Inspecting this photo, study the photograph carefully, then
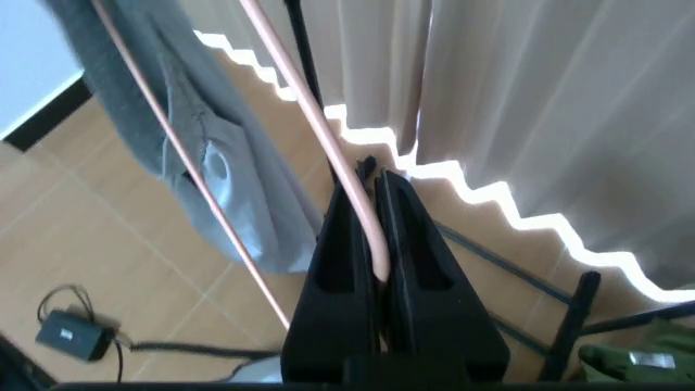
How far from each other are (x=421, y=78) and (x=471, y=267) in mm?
541

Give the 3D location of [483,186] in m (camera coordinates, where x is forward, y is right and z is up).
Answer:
(1.078, 0.426, 0.027)

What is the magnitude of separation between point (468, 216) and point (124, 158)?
1.257 metres

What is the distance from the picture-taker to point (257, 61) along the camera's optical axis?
1.217 metres

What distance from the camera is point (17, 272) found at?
1196mm

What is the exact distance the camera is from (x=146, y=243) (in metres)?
1.173

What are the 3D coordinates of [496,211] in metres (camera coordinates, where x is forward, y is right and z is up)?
(1.057, 0.457, -0.049)

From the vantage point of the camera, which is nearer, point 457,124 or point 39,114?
point 457,124

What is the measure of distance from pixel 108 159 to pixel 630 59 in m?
1.573

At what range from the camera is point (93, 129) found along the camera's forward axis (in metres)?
1.401

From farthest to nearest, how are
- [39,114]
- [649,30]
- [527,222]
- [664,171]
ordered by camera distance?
[39,114], [527,222], [664,171], [649,30]

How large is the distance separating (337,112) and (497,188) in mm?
580

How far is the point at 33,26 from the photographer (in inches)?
51.94

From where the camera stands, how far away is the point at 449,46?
70.0 cm

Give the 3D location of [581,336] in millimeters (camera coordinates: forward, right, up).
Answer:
(871, 593, -354)

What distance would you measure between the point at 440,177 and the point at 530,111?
1.342 ft

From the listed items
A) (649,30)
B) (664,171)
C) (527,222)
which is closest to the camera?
(649,30)

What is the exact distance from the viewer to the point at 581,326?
0.892 metres

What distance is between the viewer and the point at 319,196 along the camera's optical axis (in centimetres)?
116.5

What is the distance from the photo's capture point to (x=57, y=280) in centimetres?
116.3

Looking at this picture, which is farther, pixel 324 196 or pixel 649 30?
pixel 324 196

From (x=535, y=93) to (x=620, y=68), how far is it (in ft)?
0.454

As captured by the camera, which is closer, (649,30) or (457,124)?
(649,30)
